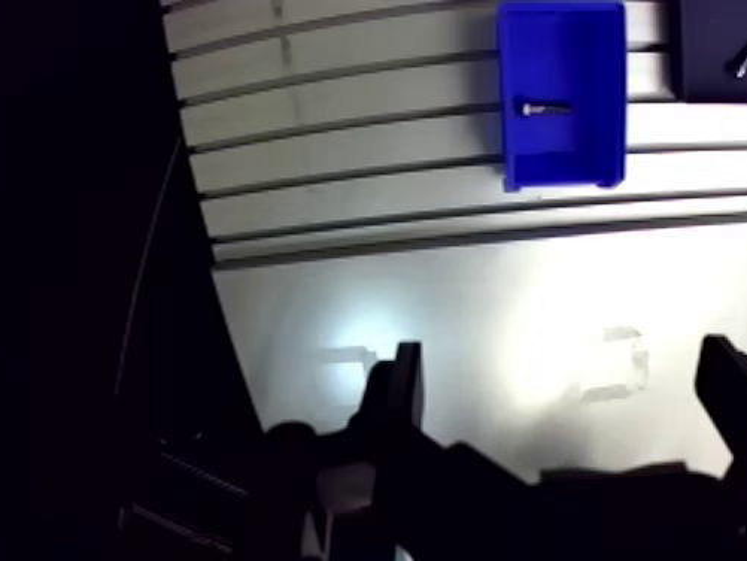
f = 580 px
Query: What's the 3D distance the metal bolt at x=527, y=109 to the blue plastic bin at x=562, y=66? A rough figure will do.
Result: About 5 cm.
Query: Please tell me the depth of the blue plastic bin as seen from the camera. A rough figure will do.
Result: Depth: 49 cm.
